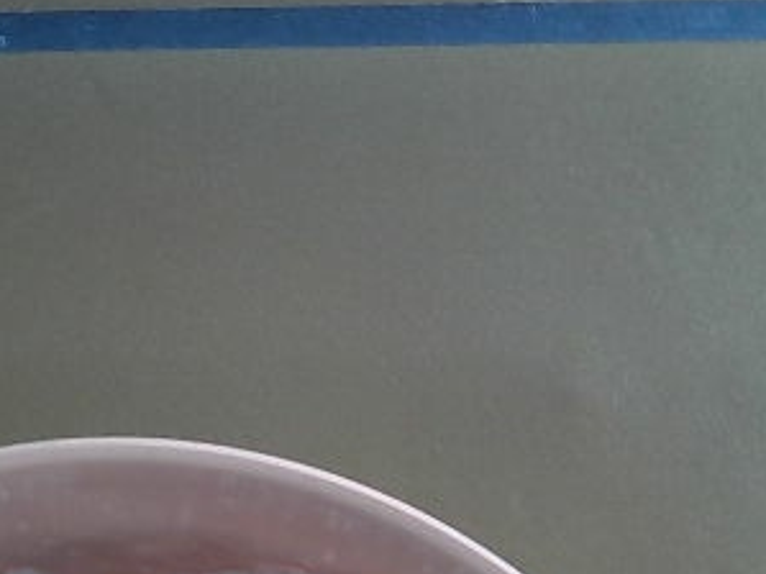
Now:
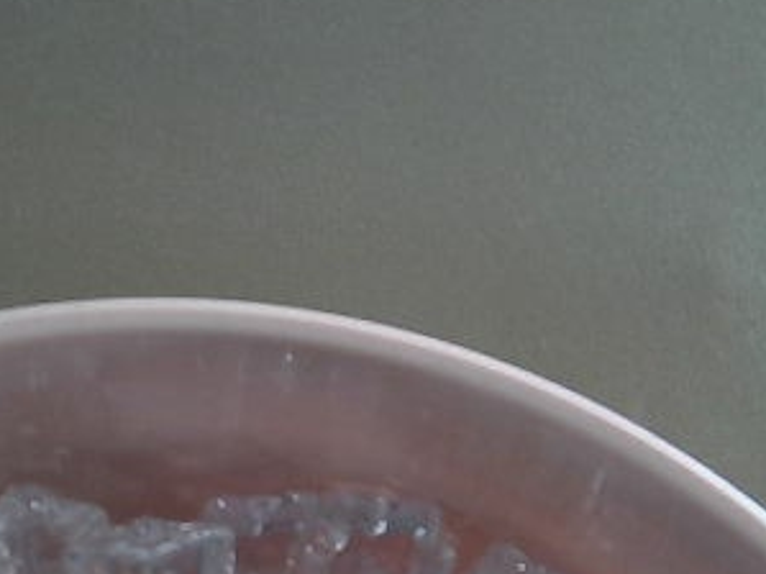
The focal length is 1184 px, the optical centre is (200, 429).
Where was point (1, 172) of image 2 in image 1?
[3, 317]
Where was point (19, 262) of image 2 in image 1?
[17, 389]
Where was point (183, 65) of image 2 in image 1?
[147, 231]
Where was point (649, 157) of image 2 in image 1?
[519, 299]
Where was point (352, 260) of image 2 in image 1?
[284, 384]
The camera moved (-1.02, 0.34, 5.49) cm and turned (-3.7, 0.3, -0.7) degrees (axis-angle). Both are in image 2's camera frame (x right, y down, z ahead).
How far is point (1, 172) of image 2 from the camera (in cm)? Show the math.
Same point in image 1: (3, 317)
Lens distortion: small
Without the rotation = (3, 317) rotated by (3.7, -0.3, 0.7) degrees = (-3, 237)
Disparity in y = 237 - 172 = 65 px
Pixels from centre = 237 - 429 = -192 px
Depth = (focal length * move down - pixels from centre * move ahead) / disparity = (1184 * 0.34 - (-192) * 5.49) / 65 = (402.56 - (-1054.08)) / 65 = 1456.64 / 65 = 22.4 cm
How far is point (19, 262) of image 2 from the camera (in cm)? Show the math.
Same point in image 1: (17, 389)
Lens distortion: small
Without the rotation = (17, 389) rotated by (3.7, -0.3, 0.7) degrees = (11, 310)
Disparity in y = 310 - 262 = 48 px
Pixels from centre = 310 - 429 = -119 px
Depth = (focal length * move down - pixels from centre * move ahead) / disparity = (1184 * 0.34 - (-119) * 5.49) / 48 = (402.56 - (-653.31)) / 48 = 1055.87 / 48 = 22.0 cm
